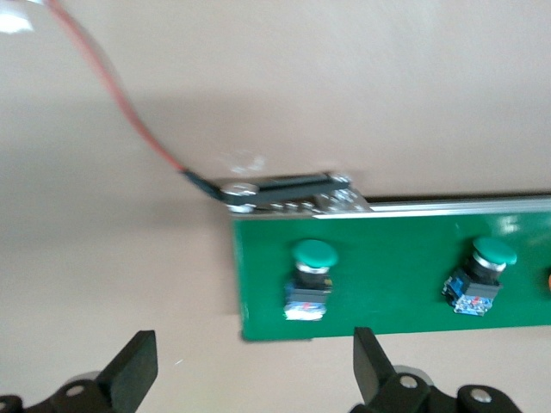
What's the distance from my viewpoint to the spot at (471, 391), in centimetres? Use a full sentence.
Relative to the camera, the spot at (471, 391) sits at a depth of 9.8 centimetres.
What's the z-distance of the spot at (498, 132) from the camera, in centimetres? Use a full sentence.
The spot at (498, 132) appears at a camera distance of 35.9 centimetres.
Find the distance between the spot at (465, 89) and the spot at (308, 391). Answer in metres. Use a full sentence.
Between the spot at (465, 89) and the spot at (308, 391), the distance is 0.459 metres.
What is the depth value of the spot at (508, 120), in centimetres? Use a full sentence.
In this image, the depth of the spot at (508, 120) is roughly 35.4 centimetres.
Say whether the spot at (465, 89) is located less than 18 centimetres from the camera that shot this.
nope
